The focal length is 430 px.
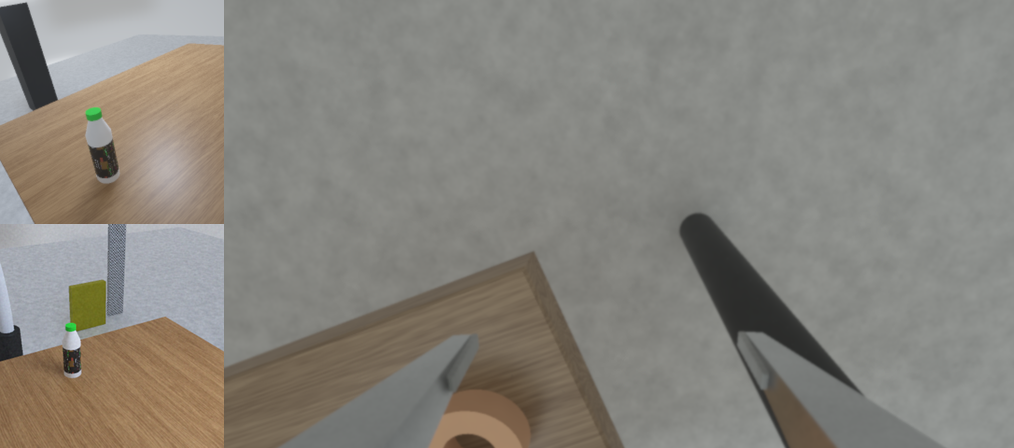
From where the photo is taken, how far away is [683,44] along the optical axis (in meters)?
0.964

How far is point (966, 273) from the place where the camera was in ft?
3.636

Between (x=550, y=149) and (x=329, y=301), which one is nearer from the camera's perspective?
(x=550, y=149)

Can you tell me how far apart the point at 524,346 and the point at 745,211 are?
90.1cm

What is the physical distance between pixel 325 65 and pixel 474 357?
40.30 inches

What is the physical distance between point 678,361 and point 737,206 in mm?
446

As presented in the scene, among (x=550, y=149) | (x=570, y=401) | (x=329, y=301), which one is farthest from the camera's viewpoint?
(x=329, y=301)

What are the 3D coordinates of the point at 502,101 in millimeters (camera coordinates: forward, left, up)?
(993, 269, 280)

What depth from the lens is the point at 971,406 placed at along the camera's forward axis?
47.64 inches

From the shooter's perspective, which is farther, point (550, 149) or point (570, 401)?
point (550, 149)

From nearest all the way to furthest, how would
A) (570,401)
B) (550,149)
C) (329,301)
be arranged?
(570,401) < (550,149) < (329,301)

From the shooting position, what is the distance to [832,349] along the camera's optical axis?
1.162 metres

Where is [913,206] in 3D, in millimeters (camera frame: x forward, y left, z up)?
(1062, -720, 42)

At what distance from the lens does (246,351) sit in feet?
3.785

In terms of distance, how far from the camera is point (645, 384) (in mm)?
1186

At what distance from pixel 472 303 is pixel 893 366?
1294mm

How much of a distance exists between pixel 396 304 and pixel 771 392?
0.238 m

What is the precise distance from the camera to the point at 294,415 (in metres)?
0.256

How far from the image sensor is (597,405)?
0.891 ft

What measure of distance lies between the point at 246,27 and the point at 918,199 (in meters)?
1.599

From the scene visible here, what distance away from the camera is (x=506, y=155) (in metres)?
1.024

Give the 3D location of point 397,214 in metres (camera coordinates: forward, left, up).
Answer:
(1.059, 0.546, 0.025)

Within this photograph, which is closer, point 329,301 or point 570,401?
point 570,401
